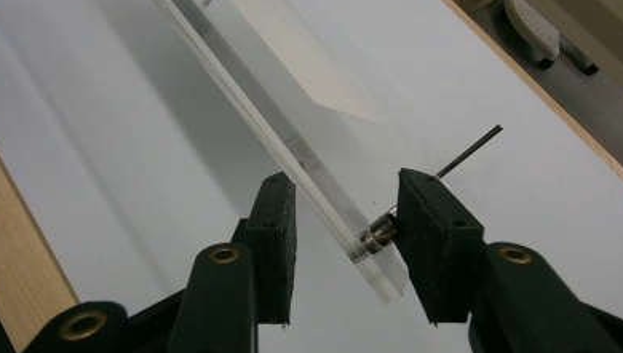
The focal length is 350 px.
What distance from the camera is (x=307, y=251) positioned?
241mm

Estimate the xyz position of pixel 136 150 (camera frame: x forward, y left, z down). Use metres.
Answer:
(0.239, 0.120, -0.018)

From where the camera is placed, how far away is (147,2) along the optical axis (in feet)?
0.989

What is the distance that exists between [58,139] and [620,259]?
493 millimetres

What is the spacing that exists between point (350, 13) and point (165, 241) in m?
0.309

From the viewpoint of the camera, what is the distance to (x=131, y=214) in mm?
221

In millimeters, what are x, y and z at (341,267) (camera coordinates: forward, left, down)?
(243, -21, 64)

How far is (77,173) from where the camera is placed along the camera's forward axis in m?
0.222

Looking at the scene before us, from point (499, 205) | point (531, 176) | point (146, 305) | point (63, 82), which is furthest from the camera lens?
point (531, 176)

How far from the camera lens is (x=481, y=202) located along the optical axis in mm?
312

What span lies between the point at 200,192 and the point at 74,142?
0.087 meters

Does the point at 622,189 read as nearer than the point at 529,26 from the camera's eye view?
Yes

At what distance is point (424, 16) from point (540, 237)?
0.942 feet

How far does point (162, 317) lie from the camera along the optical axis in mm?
65

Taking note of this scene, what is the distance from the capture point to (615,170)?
0.429 m

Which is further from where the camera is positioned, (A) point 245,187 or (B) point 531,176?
(B) point 531,176

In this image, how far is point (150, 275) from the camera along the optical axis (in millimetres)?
209

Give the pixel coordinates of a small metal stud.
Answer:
(377, 230)
